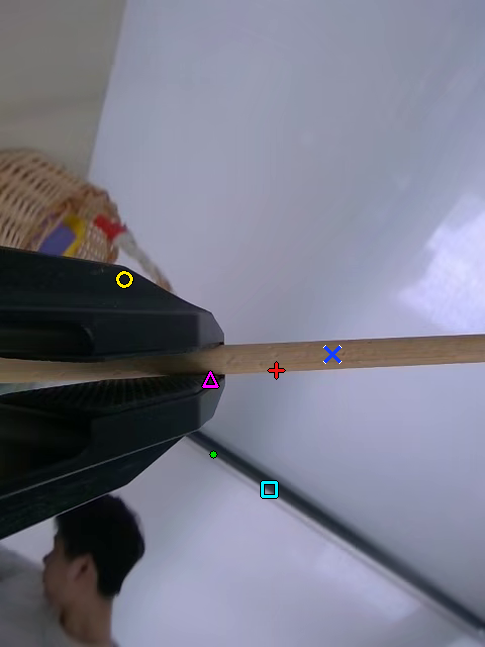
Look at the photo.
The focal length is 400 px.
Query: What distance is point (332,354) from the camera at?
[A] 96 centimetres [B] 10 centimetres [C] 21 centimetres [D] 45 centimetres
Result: B
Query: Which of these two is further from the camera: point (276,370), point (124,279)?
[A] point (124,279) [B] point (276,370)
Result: B
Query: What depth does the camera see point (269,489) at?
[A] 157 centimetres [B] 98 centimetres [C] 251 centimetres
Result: B
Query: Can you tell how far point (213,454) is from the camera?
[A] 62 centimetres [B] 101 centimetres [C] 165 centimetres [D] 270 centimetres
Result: B
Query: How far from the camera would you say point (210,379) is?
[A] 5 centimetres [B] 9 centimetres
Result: B
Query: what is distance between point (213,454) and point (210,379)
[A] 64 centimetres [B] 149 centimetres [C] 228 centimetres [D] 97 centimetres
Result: D
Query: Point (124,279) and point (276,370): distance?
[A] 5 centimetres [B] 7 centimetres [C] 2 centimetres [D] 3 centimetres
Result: A
